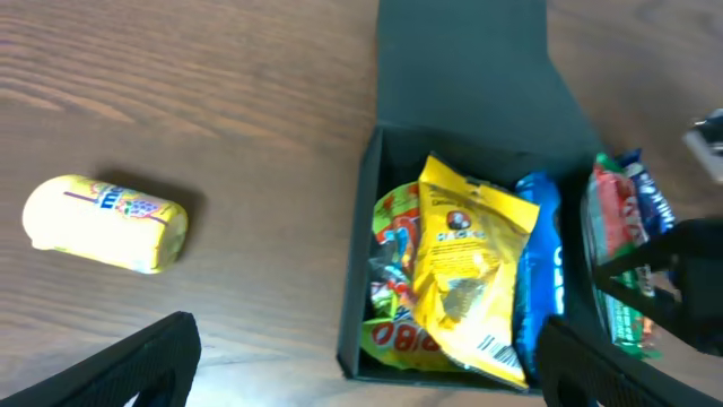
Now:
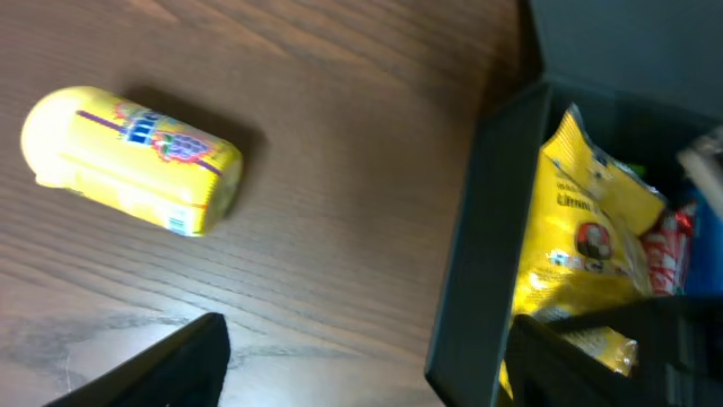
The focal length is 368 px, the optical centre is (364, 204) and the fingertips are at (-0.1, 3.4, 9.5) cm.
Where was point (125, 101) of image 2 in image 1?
[98, 181]
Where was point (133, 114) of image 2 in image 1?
[104, 190]
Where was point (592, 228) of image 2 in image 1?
[456, 213]
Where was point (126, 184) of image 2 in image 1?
[99, 238]
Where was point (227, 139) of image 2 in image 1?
[174, 200]
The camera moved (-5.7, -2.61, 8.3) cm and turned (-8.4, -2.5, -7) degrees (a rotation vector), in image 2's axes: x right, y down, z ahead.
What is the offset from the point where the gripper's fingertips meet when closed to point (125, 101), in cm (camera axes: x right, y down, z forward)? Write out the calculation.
Match in image 1: (98, 181)
Lens distortion: small
Corrected for the turn = (98, 181) rotated by (8.4, 2.5, 7) degrees = (123, 96)
Shift in y = 96 - 101 = -5 px, too small to triangulate
Depth ~ 19.2 cm
Right of the camera ~ -12.6 cm
Down from the camera ~ -5.5 cm
From the fingertips = (right, down, depth) - fingertips = (-12.6, -5.5, 19.2) - (-0.1, 3.4, 9.5) = (-12.5, -8.9, 9.7) cm
Between the fingers? no
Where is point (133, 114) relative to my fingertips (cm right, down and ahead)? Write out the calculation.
Match in image 1: (104, 190)
Lens distortion: small
Corrected for the turn = (104, 190) rotated by (8.4, 2.5, 7) degrees = (129, 106)
Shift in y = 106 - 114 = -8 px, too small to triangulate
Depth ~ 18.5 cm
Right of the camera = (x - centre x) * depth / focal length = (133 - 364) * 18.5 / 368 = -11.6 cm
Down from the camera = (y - centre y) * depth / focal length = (114 - 204) * 18.5 / 368 = -4.5 cm
From the fingertips = (right, down, depth) - fingertips = (-11.6, -4.5, 18.5) - (-0.1, 3.4, 9.5) = (-11.5, -7.9, 9.0) cm
Between the fingers? no
